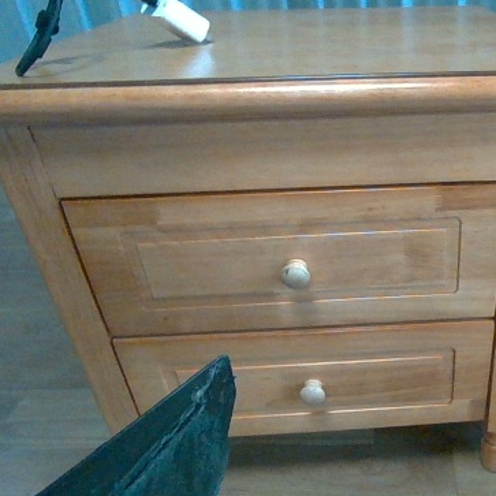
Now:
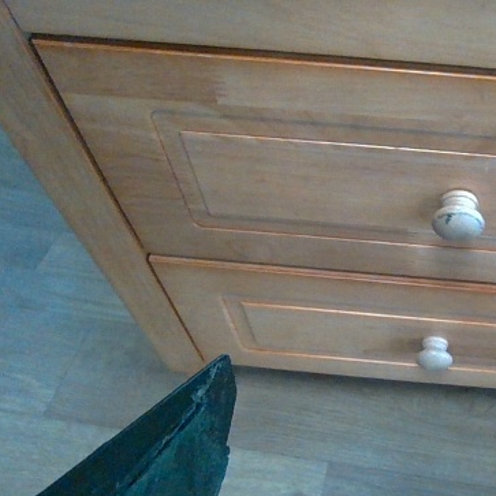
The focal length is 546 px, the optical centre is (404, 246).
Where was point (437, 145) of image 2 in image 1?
[276, 233]
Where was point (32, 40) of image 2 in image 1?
[61, 201]
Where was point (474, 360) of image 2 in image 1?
[345, 399]
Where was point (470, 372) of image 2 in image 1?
[347, 413]
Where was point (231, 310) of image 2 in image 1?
[169, 380]
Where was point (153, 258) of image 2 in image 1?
[116, 341]
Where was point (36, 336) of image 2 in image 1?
[2, 470]
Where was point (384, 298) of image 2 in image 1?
[270, 349]
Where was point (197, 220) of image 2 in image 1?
[145, 304]
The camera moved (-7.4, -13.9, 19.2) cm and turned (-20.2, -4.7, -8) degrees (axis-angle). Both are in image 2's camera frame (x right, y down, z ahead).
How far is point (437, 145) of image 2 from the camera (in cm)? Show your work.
In image 1: (276, 233)
Lens distortion: small
Corrected for the turn = (276, 233) rotated by (20.2, 4.7, 8) degrees = (332, 16)
Parallax in y = 16 - 145 = -129 px
Pixels from centre = 16 - 246 = -230 px
Depth = (focal length · move down - pixels from centre · move ahead) / parallax = (546 · (-13.9) - (-230) · 19.2) / (-129) = (-7589.4 - (-4416)) / (-129) = -3173.4 / (-129) = 24.6 cm
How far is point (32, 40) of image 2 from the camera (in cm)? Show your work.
In image 1: (61, 201)
Lens distortion: too large to triangulate
Estimated depth ≈ 21.9 cm
